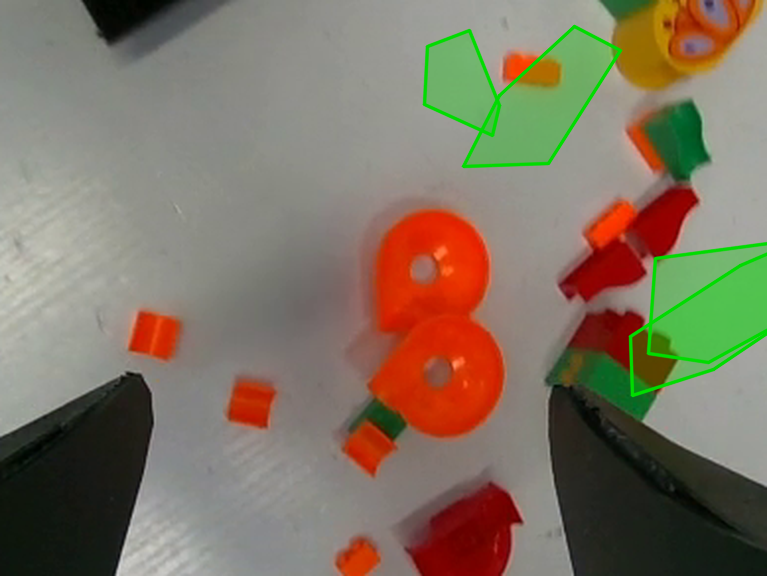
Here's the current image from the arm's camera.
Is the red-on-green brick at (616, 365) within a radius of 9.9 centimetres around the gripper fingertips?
Nope
